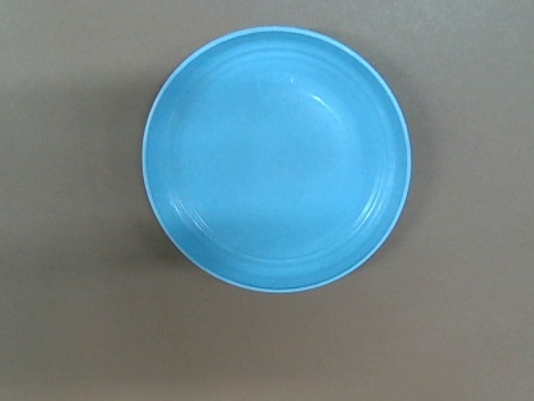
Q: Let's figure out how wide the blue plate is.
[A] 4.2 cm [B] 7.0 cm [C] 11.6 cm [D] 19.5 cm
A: [D] 19.5 cm
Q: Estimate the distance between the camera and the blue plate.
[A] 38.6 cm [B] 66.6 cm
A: [A] 38.6 cm
